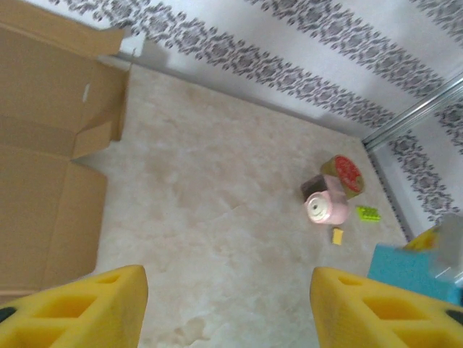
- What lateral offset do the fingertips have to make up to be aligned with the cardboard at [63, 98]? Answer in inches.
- Close to 9.0 inches to the left.
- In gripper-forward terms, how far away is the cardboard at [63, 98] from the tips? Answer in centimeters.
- 32.7 centimeters more.
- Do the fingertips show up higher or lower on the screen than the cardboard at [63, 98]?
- In the photo, the fingertips appear lower than the cardboard at [63, 98].
